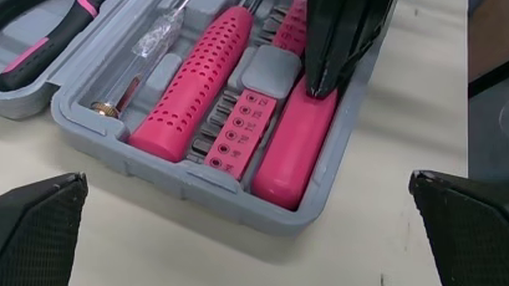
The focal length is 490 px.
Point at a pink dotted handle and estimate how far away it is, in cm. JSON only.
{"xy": [166, 134], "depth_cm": 19.1}
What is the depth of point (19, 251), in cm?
6.8
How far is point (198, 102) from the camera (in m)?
0.208
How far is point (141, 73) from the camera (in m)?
0.214
